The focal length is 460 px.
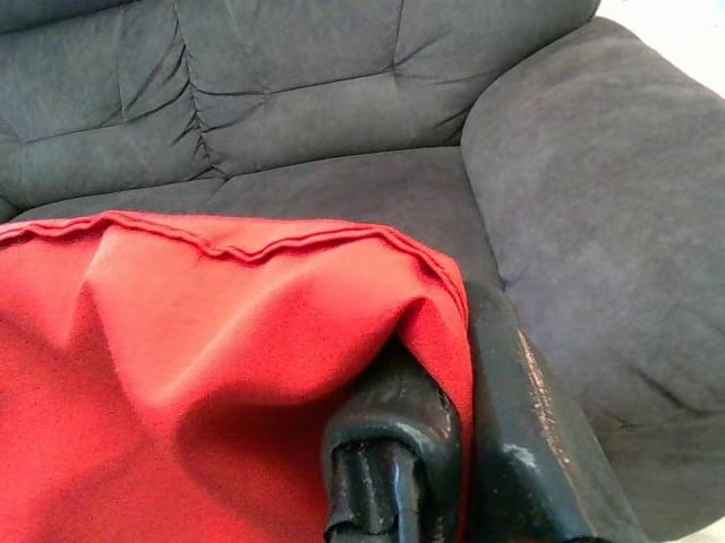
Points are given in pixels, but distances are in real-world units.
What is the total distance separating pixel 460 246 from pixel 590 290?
0.202m

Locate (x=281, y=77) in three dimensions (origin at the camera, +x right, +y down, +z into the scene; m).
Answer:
(-0.136, -0.319, 0.770)

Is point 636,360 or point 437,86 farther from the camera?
point 437,86

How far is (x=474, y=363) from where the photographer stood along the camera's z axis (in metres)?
0.064

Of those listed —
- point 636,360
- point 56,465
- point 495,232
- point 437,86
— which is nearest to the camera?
point 56,465

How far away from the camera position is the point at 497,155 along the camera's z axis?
0.567m

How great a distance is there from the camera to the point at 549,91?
22.28 inches

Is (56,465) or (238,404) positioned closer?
(238,404)

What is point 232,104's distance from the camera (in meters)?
0.813

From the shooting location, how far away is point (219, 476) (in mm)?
79

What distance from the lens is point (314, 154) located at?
802mm

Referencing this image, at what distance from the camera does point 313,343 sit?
0.061 m

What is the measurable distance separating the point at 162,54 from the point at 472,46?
538 mm

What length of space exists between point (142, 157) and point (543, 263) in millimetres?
771

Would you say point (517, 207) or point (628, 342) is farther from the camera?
point (517, 207)

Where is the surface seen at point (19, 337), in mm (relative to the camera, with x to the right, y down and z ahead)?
(-70, 15, 93)

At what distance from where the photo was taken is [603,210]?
1.250 feet

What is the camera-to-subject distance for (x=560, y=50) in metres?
0.641

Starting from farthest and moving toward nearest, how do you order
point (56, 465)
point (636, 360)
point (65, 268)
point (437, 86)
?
point (437, 86) > point (636, 360) > point (56, 465) > point (65, 268)

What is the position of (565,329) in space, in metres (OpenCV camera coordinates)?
(0.154, 0.048, 0.345)

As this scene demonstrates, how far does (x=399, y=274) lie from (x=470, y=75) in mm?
727

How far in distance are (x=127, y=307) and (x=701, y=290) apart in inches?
13.36

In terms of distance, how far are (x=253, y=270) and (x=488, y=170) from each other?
54.7 centimetres
